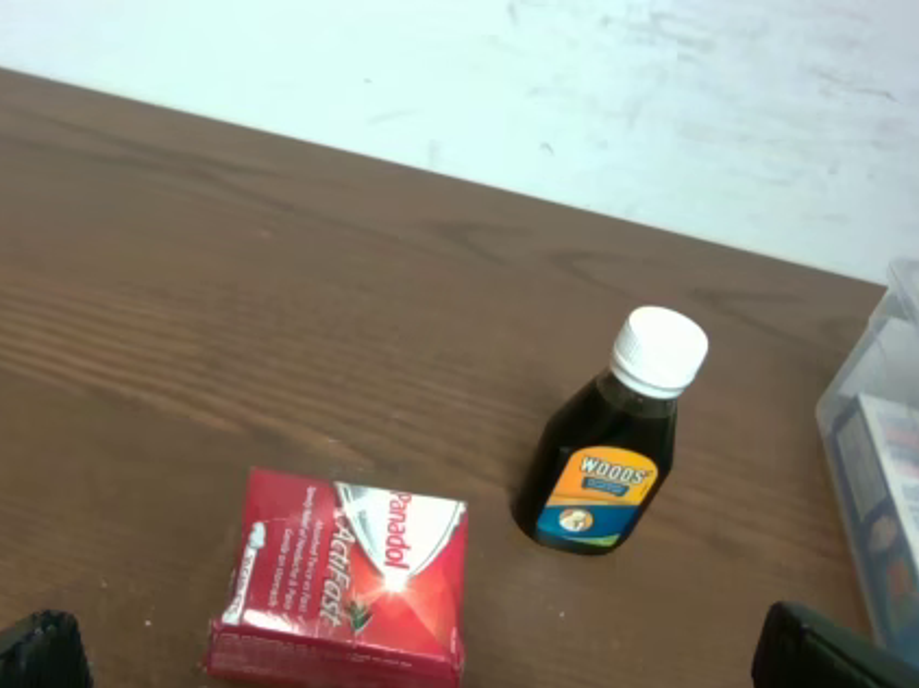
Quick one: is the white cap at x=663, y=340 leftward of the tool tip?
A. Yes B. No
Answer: B.
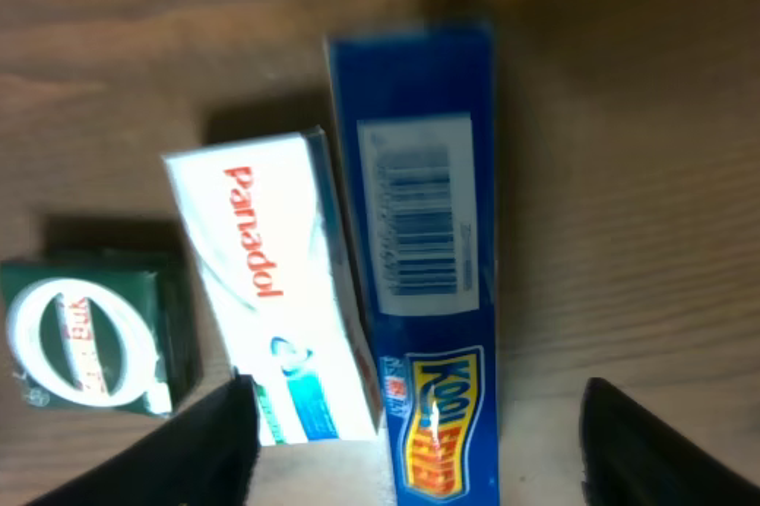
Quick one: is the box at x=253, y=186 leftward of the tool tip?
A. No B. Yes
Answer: B.
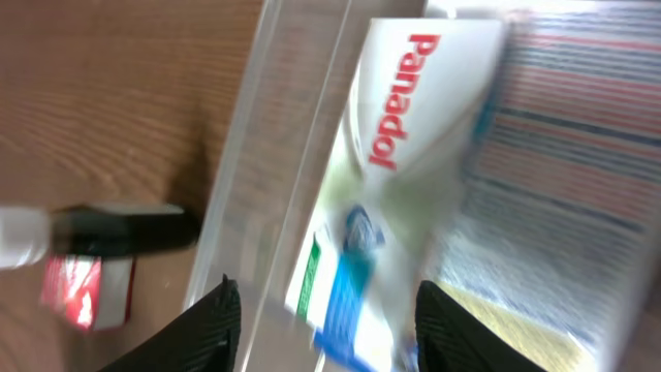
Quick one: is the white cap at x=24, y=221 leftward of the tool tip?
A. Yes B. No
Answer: A.
